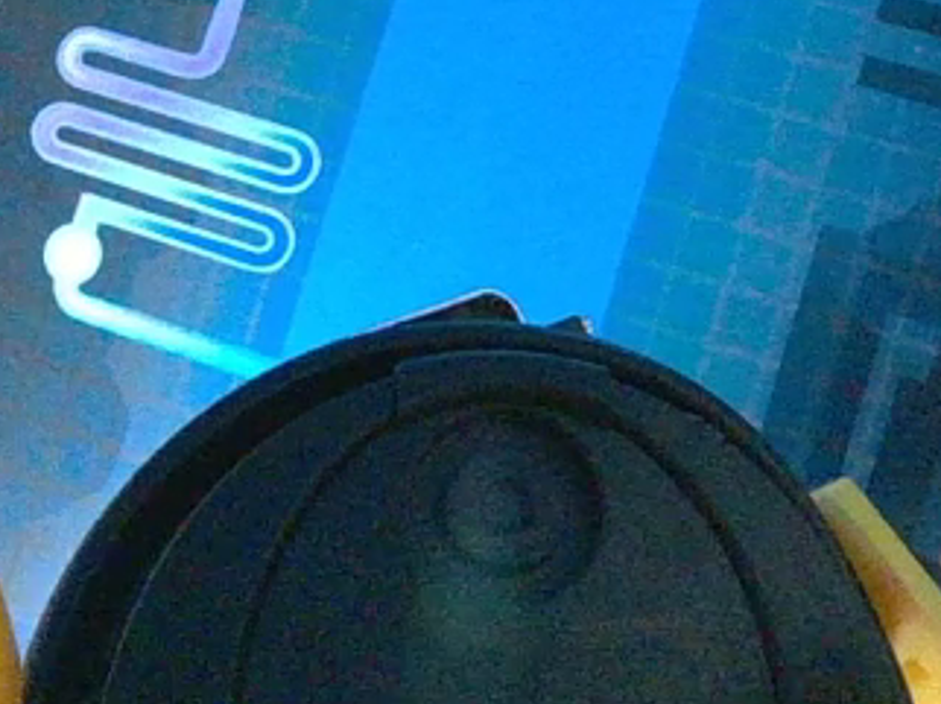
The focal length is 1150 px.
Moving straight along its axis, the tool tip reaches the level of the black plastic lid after 0.6cm.
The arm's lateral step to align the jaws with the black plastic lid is 0.4cm to the left.
